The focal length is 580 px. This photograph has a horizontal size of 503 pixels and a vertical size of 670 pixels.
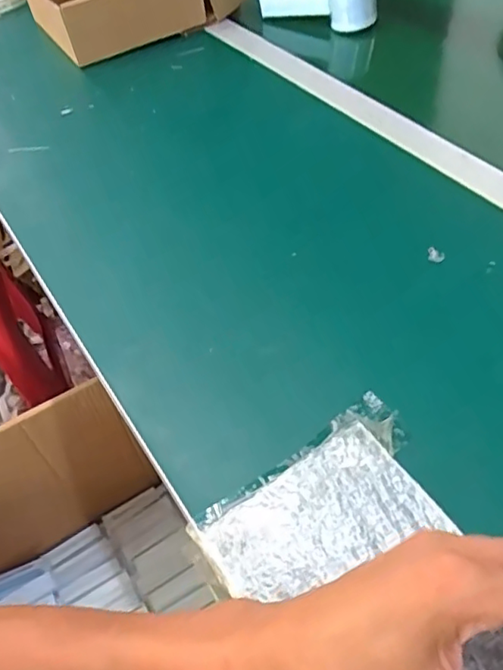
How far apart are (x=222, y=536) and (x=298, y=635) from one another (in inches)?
3.57

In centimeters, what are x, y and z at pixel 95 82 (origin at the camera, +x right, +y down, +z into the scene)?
(-19.4, -31.2, 71.8)

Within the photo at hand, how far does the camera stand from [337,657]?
0.23 metres

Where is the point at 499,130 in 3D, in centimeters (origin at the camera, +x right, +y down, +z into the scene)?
(85.5, -70.4, 199.0)

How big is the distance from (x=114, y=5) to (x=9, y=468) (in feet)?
1.98

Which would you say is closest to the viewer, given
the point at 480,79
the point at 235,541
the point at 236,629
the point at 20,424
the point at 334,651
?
the point at 334,651

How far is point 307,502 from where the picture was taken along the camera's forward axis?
335mm

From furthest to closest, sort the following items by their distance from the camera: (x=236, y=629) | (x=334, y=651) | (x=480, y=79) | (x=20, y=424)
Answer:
(x=480, y=79)
(x=20, y=424)
(x=236, y=629)
(x=334, y=651)

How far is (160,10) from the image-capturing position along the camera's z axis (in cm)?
71.5

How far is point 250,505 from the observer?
13.32 inches

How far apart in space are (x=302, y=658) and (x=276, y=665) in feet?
0.04

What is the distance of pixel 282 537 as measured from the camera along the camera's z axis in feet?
1.07

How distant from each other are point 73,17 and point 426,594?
2.271ft

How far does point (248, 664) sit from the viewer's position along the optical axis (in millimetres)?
247

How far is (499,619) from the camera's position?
0.22m

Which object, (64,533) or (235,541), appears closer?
(235,541)

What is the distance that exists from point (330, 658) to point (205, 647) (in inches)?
2.28

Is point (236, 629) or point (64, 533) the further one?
point (64, 533)

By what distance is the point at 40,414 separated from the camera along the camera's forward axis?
0.78 metres

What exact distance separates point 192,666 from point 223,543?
78mm

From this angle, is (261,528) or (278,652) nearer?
(278,652)

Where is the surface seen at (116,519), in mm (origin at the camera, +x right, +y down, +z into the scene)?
(-232, 316, 1011)

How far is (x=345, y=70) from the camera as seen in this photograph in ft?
2.59
